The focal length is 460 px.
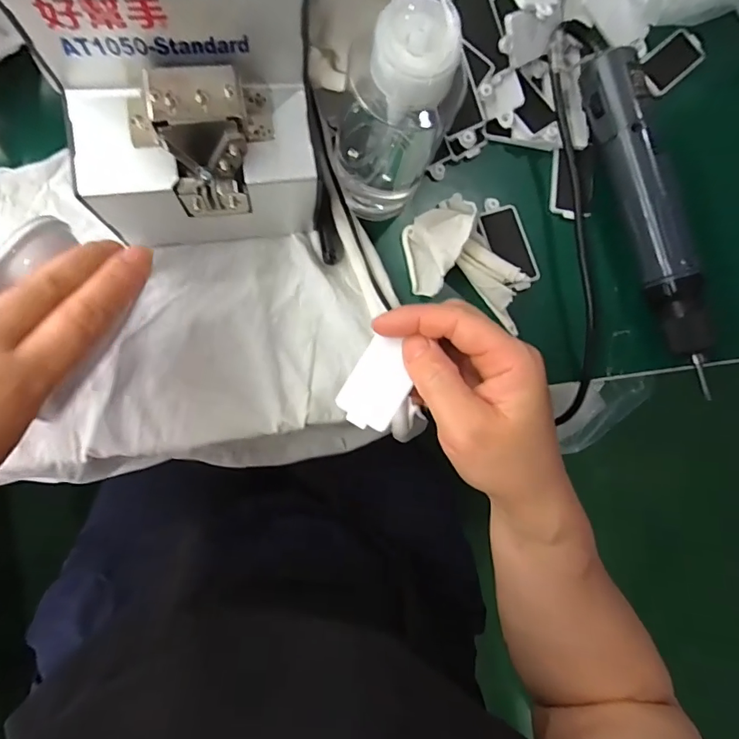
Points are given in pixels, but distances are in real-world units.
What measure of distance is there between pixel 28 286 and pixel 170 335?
0.114 m

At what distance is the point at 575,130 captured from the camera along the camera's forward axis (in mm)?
358

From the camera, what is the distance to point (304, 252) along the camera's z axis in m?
0.327

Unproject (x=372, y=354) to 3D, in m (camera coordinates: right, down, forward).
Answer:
(0.002, -0.008, 0.254)

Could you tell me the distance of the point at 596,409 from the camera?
0.854 m

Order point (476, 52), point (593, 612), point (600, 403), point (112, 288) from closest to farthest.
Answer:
1. point (112, 288)
2. point (593, 612)
3. point (476, 52)
4. point (600, 403)

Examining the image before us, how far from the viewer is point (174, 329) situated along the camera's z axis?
31.1 cm

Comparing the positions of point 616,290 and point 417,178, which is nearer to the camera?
point 417,178

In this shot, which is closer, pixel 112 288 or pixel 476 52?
pixel 112 288

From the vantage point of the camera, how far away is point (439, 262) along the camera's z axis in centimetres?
31.9

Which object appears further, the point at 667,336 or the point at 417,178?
the point at 667,336

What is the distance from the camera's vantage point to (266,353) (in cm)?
31.9

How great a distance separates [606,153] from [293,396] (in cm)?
29.4

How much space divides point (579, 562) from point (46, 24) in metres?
0.372

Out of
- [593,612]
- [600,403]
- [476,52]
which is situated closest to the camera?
[593,612]

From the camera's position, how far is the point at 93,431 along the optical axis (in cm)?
29.6

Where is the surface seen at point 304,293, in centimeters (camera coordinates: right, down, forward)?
(-4.6, -5.4, 32.6)

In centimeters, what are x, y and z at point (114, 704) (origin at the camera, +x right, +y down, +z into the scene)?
(-10.9, 14.2, 19.6)

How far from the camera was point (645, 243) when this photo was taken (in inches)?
13.42

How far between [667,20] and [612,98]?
100mm

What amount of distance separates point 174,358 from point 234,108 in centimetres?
16.0

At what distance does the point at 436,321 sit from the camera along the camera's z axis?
235mm

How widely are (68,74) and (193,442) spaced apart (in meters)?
0.217
